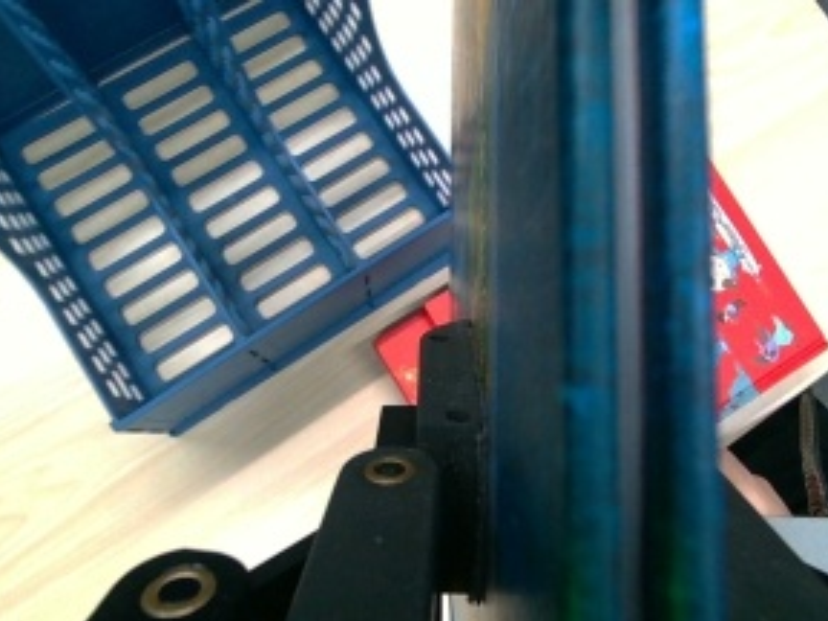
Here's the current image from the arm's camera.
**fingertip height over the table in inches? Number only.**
13.5

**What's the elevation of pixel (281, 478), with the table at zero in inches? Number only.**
0.0

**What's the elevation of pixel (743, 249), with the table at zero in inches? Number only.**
1.3

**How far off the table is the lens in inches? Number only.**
17.9

